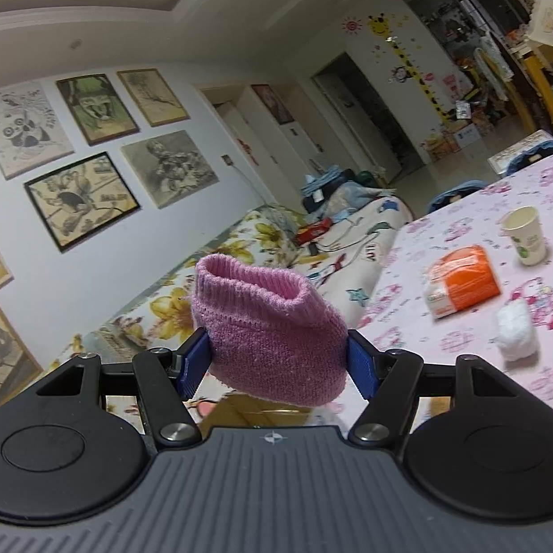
### Which way should the wrist shift in the image, right or left, to go from hovering above the paper cup to hovering above the ribbed pink knitted sock at x=278, y=340?
Left.

### Put a dot at the midpoint of the ribbed pink knitted sock at x=278, y=340 and the paper cup: is the ribbed pink knitted sock at x=278, y=340 to the dot's right or left?
Left.

### Is the orange tissue pack closer to the image's left edge than to its right edge?
No.

### Suppose a radar at the camera lens pinged once. Would the echo off the orange tissue pack arrive after the echo off the ribbed pink knitted sock at x=278, y=340?
Yes.

### Which way should the orange tissue pack slide to get farther from the centre of the photo, right or left?
Right.

